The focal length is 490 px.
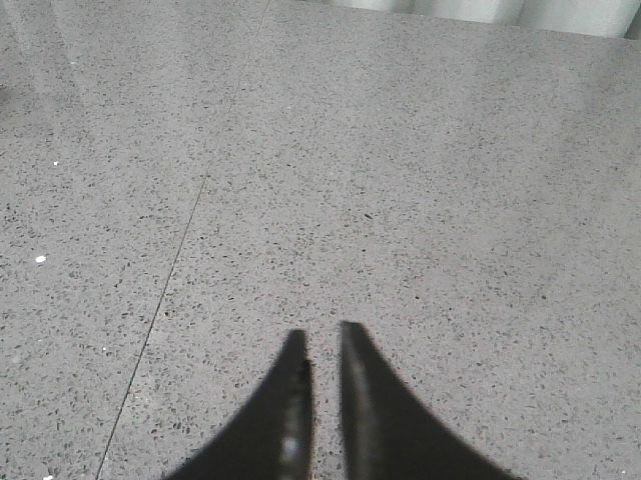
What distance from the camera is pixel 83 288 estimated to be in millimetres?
294

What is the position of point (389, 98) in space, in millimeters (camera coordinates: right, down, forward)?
(68, -124, 469)

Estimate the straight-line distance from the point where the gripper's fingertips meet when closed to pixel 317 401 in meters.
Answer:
0.15

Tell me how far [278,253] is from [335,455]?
0.429 ft

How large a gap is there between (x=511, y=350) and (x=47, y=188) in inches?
12.71

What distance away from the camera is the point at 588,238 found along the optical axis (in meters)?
0.36

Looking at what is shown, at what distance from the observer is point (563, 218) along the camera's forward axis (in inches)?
14.74

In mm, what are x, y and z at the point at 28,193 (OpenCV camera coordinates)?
(-199, -24, 343)

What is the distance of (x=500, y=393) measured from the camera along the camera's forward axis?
27.1 cm

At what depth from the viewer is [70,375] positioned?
10.12 inches

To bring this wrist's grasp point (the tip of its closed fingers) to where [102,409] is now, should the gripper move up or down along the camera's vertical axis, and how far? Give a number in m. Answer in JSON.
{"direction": "down", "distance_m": 0.058}

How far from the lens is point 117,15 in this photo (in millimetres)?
533

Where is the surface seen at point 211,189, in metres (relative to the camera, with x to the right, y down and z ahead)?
(-0.077, -0.029, 0.362)

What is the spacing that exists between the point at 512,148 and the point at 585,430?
0.806ft

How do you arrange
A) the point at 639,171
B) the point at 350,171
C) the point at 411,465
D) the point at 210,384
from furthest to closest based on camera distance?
the point at 639,171
the point at 350,171
the point at 210,384
the point at 411,465

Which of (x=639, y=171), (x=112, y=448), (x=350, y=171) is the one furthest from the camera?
(x=639, y=171)

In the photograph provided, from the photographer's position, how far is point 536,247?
13.82 inches

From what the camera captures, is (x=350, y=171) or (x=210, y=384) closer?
(x=210, y=384)

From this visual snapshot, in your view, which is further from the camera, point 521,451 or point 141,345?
point 141,345

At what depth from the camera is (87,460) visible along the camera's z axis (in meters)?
0.23

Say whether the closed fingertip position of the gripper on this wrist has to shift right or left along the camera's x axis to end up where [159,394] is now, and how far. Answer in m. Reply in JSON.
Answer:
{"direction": "left", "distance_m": 0.084}

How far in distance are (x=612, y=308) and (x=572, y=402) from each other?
8.2cm

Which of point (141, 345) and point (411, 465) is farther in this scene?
point (141, 345)

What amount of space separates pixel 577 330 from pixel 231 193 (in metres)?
0.24

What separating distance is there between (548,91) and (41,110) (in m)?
0.47

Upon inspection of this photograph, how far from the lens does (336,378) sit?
0.27 metres

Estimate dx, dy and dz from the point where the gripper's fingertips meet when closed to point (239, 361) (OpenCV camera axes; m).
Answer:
(-0.045, 0.041, 0.154)
